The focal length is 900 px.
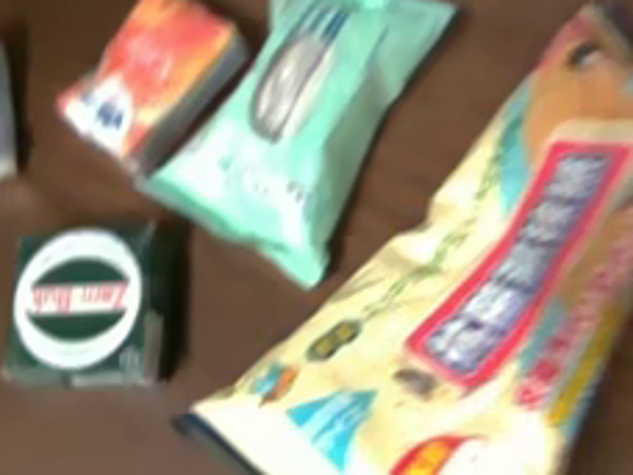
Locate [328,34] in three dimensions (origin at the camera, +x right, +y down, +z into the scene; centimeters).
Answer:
(0.4, -7.7, 34.5)

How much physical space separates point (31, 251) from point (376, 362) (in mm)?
155

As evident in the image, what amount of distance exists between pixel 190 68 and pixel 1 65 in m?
0.109

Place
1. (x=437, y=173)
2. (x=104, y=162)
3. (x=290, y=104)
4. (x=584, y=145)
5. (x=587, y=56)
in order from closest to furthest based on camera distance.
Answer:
(x=584, y=145) → (x=587, y=56) → (x=290, y=104) → (x=437, y=173) → (x=104, y=162)

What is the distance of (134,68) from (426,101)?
0.120 m

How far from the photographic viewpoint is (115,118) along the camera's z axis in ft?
1.205

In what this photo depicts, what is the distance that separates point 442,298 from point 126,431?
0.460 ft

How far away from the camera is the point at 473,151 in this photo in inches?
13.08

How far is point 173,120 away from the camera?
37.3 centimetres

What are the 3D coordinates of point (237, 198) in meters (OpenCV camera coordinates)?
(-0.031, -0.015, 0.345)

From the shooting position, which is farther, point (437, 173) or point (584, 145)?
point (437, 173)

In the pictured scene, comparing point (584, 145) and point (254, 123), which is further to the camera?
point (254, 123)

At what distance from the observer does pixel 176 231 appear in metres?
0.378

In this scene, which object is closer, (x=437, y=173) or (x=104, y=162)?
(x=437, y=173)

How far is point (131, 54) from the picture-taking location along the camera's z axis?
37.5cm

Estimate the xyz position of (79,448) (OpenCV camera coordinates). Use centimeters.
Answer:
(-9.6, 8.5, 35.5)

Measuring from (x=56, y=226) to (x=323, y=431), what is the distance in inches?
6.96

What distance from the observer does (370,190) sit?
1.197ft

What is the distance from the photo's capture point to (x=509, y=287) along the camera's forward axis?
0.279 metres

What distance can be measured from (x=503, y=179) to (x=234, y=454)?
0.424 ft

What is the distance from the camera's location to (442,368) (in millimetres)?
274

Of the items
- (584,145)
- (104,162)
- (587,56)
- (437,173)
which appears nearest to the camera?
(584,145)

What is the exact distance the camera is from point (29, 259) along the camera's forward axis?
0.360 metres
